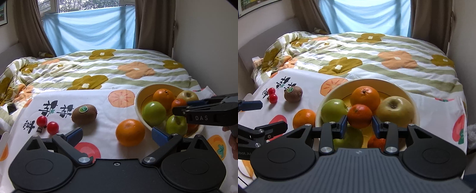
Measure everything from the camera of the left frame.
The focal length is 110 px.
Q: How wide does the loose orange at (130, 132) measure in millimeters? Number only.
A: 59
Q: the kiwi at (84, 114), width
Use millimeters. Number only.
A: 47
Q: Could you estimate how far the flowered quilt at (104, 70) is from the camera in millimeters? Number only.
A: 817
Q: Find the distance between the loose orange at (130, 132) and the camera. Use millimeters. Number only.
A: 199
